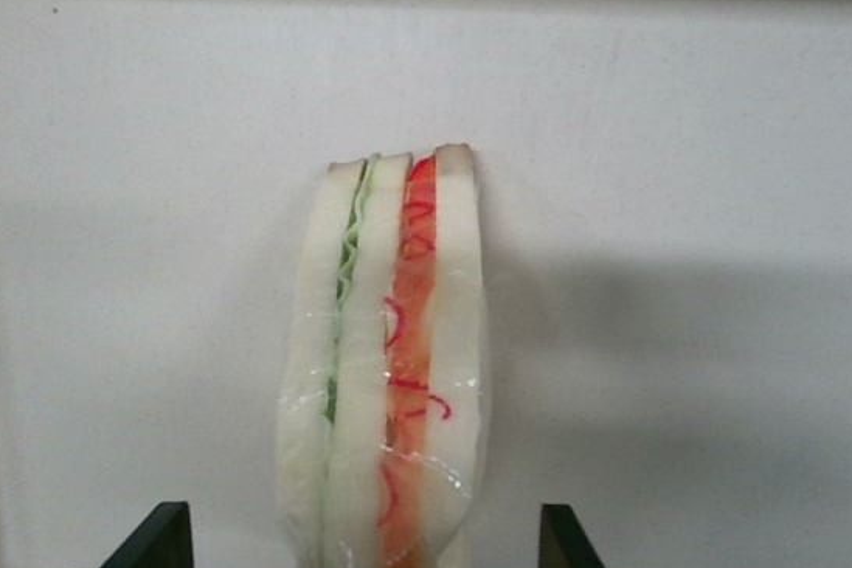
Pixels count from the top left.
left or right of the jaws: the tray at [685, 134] Looks like right.
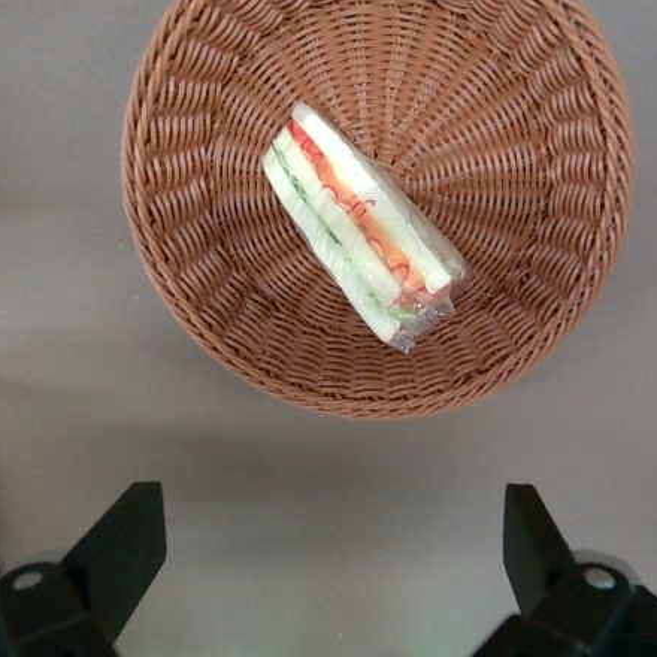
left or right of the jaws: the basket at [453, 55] Looks like right.
